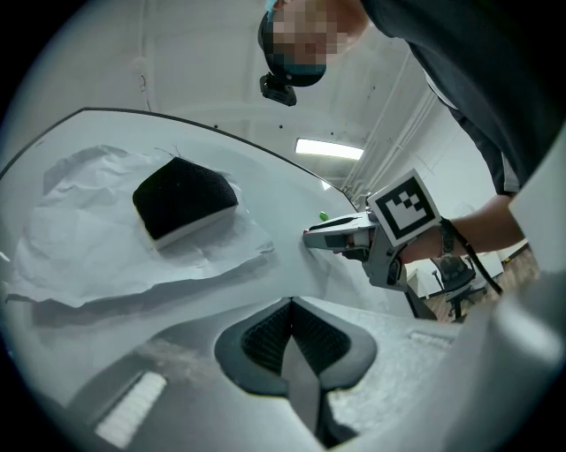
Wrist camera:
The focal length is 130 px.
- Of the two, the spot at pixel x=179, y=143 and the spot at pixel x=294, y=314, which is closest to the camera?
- The spot at pixel x=294, y=314.
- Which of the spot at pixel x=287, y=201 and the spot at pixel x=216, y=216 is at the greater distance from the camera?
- The spot at pixel x=287, y=201.
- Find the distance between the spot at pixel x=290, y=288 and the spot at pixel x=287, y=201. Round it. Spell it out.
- Nineteen centimetres.
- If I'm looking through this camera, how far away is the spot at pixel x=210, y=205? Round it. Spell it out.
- Fourteen centimetres.
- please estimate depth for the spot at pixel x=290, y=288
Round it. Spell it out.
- Seventeen centimetres.
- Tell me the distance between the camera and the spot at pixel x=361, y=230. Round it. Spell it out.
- Sixteen centimetres.
